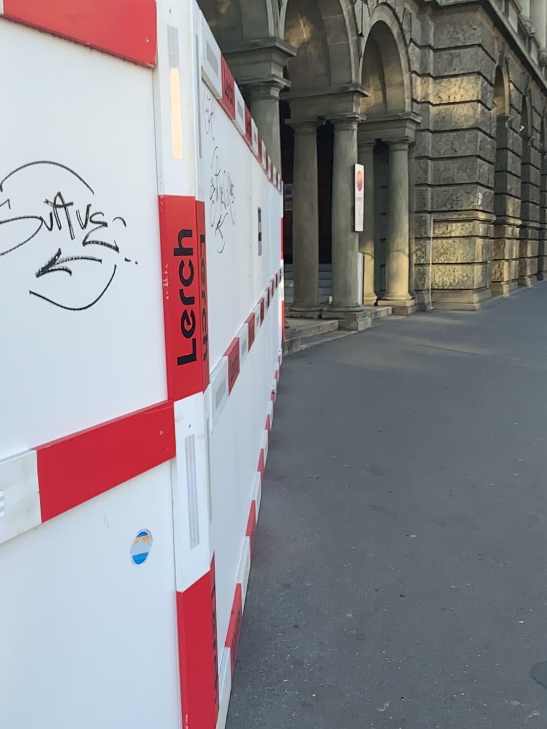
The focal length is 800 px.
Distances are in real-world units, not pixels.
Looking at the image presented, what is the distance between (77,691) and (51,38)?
1.33 metres

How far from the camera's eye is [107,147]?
1.70 metres

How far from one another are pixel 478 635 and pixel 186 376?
176 centimetres

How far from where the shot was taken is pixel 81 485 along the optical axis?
1.66 meters

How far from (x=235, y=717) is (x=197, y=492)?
915 millimetres

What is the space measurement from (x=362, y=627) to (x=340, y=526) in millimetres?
1060

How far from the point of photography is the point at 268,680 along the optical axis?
2.78m

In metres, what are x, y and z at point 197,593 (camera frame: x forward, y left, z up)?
(2.12, 0.20, -0.61)

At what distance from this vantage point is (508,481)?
488 centimetres

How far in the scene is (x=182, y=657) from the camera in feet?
6.81

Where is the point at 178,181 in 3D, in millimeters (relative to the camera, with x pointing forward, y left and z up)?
(2022, 241, 466)

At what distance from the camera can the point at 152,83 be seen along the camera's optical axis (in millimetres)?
1814

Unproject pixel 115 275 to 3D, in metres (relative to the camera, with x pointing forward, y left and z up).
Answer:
(1.75, 0.35, 0.20)

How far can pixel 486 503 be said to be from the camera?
4525 mm

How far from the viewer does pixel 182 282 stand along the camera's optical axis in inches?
83.9

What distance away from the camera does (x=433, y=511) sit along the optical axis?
4424 millimetres

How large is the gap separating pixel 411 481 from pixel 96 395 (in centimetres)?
349

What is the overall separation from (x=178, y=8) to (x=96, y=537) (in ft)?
4.10
